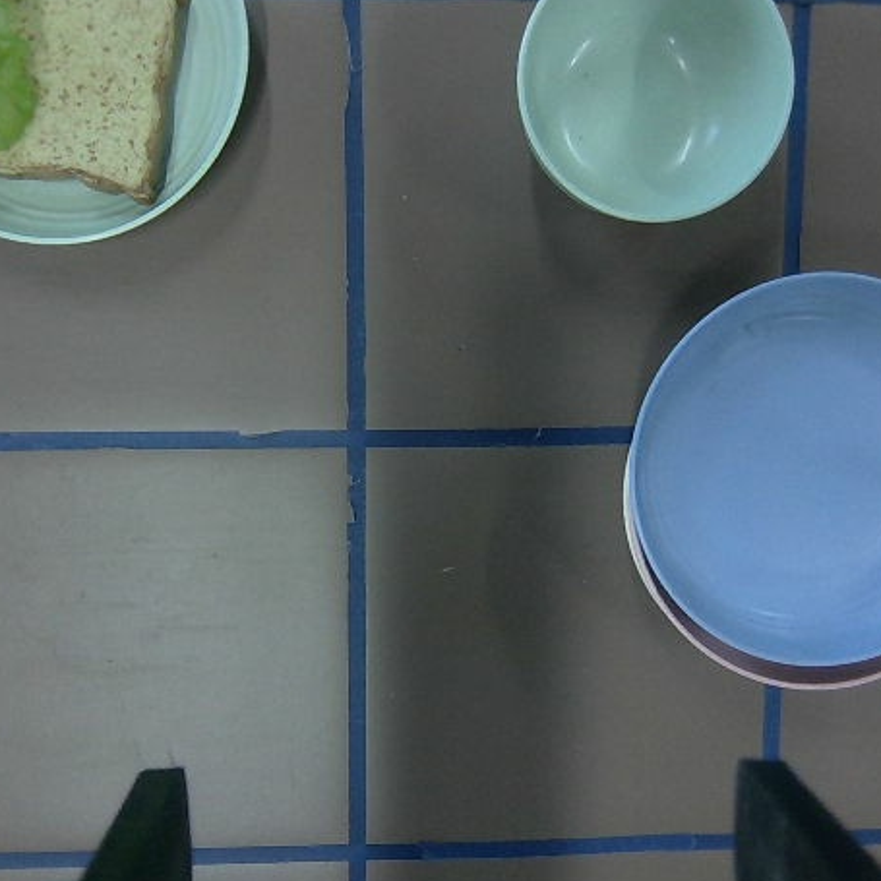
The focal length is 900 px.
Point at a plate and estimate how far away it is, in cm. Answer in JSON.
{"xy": [818, 438], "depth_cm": 50.3}
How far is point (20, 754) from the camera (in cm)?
50.7
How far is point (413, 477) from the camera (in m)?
0.50
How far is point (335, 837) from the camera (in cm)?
51.9
